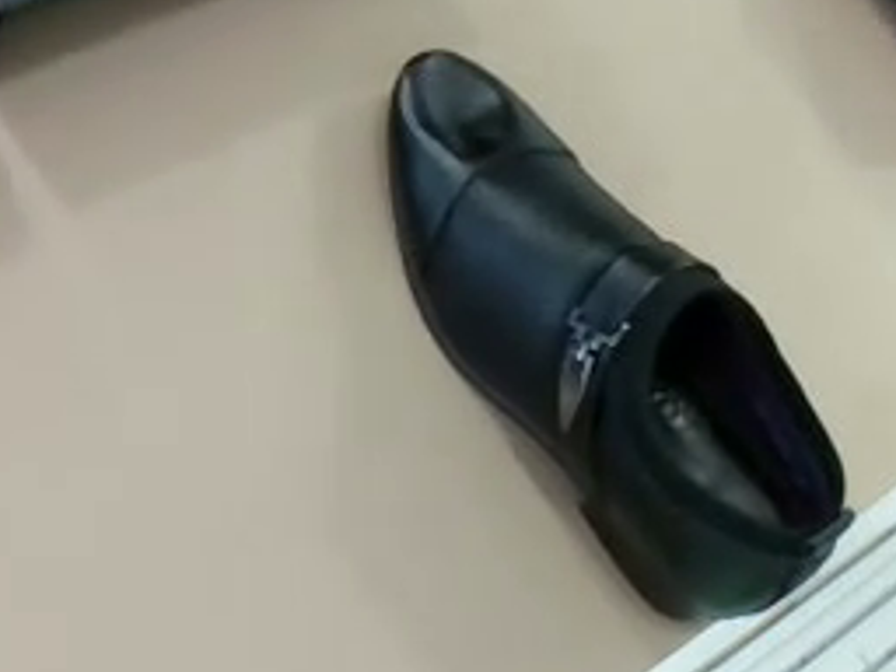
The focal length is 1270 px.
Operator: How wide must the gripper open to fit around the shoe at (607, 341)? Measure in cm. Digits only.
Robot: 9.9
Operator: Tell me how far into the scene the shoe at (607, 341) sits, measured from the camera. Measure in cm. Digits only.
Robot: 46.5
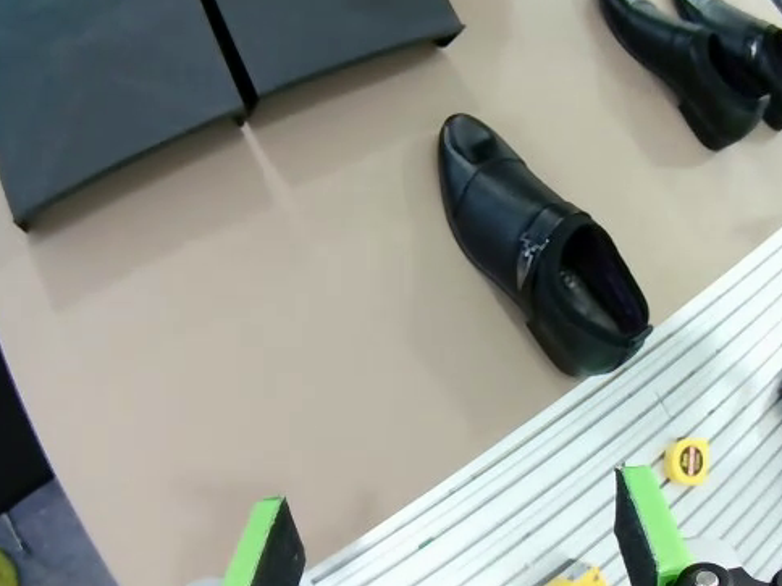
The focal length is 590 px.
Operator: Tell me how far into the scene the shoe at (529, 239) sits, measured from the camera. Measure in cm. Digits only.
Robot: 47.3
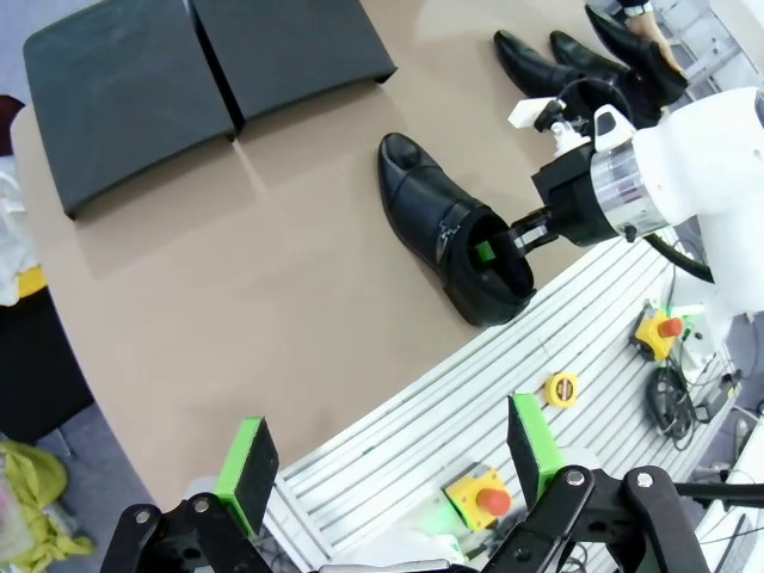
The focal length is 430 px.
Operator: Tell me how far into the scene the red button at (494, 501) sits, measured from the camera. Measure in cm. Digits only.
Robot: 53.5
